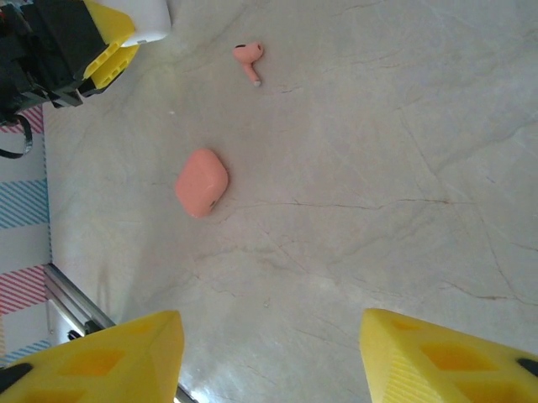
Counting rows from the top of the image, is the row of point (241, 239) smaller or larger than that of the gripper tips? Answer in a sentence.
The row number is smaller for point (241, 239).
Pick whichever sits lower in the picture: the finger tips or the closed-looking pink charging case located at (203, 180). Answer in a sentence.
In the picture, the finger tips appear lower than the closed-looking pink charging case located at (203, 180).
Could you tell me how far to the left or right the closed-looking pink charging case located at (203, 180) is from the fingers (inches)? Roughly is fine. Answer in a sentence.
Lining my fingers up with the closed-looking pink charging case located at (203, 180) takes a sideways move of 2 inches left.
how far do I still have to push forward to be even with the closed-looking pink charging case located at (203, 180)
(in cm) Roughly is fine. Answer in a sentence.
In the gripper's forward direction, the gap from the tips to the closed-looking pink charging case located at (203, 180) measures 19 centimetres.
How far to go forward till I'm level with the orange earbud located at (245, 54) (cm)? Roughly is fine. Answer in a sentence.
Only counting the approach direction, the orange earbud located at (245, 54) is forward of the fingertip plane by 19 centimetres.
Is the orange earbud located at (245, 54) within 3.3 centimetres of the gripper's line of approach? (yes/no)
No.
